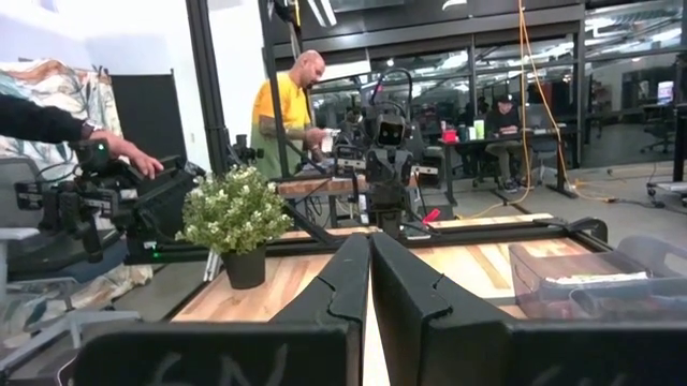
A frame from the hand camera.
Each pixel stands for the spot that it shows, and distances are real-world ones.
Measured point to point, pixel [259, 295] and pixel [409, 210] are 0.360m apart.
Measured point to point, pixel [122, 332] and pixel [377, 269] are 0.065m apart.
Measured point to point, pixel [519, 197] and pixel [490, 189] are 0.574m apart.
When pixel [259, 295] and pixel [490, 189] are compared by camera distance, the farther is pixel [490, 189].
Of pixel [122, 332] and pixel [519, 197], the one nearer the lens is pixel [122, 332].
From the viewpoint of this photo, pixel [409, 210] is 0.767m away.
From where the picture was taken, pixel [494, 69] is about 4.357m away.
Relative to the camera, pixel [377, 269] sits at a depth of 0.091m.
